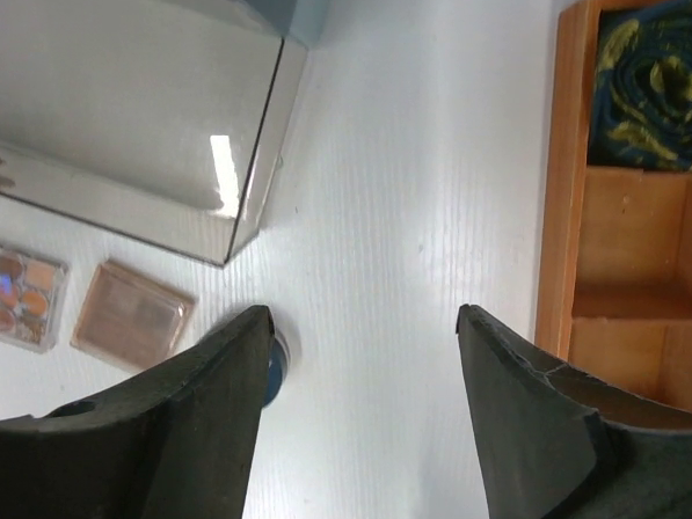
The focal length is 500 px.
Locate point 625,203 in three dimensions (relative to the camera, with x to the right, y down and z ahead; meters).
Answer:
(0.175, -0.035, 0.304)

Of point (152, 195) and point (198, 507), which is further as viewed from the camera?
point (152, 195)

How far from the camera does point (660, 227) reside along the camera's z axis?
30.6 centimetres

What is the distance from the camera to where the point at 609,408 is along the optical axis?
0.07 meters

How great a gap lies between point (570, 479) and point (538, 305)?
0.28 metres

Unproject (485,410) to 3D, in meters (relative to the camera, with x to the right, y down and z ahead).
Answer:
(0.033, 0.036, 0.116)

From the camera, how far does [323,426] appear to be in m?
0.37

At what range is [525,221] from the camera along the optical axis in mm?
317

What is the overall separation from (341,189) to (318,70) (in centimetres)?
7.4

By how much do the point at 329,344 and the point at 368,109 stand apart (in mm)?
160

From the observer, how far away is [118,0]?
0.30 meters

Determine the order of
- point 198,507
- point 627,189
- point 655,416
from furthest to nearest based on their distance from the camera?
point 627,189 > point 198,507 > point 655,416

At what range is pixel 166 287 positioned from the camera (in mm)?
350

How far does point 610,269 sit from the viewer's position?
0.32m

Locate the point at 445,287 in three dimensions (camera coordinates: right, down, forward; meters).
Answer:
(0.067, 0.019, 0.333)

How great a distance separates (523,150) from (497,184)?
26 millimetres

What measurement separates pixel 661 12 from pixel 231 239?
0.26 metres

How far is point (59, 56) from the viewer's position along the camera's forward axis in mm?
316

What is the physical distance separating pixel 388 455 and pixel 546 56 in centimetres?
29.2

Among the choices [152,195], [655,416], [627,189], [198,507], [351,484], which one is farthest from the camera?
[351,484]

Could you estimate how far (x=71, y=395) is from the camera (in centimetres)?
38.1

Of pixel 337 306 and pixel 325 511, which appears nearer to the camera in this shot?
pixel 337 306
